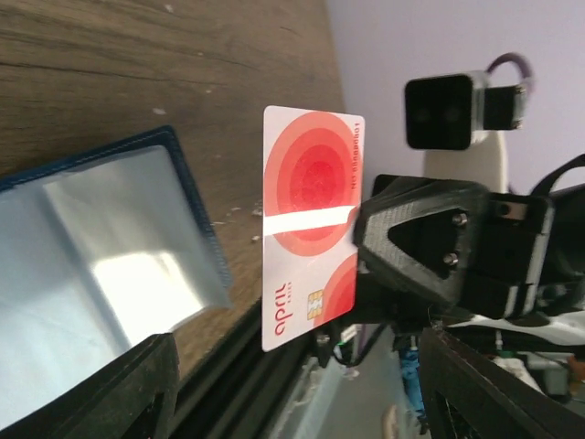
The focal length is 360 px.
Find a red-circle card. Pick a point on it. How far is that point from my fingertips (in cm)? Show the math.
Where the fingertips would meet: pixel (298, 353), depth ≈ 9.5 cm
Red-circle card: pixel (313, 148), depth ≈ 12.7 cm
Forward = object depth - fingertip depth = 12.7 - 9.5 = 3.2 cm
Right of the fingertips ≈ 0.6 cm
Down from the fingertips ≈ -6.1 cm
Distance = √(forward² + right² + down²) = √(3.2² + 0.6² + (-6.1)²) = 6.9 cm
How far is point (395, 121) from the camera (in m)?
0.67
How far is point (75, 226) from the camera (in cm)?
15.2
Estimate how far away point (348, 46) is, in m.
0.66
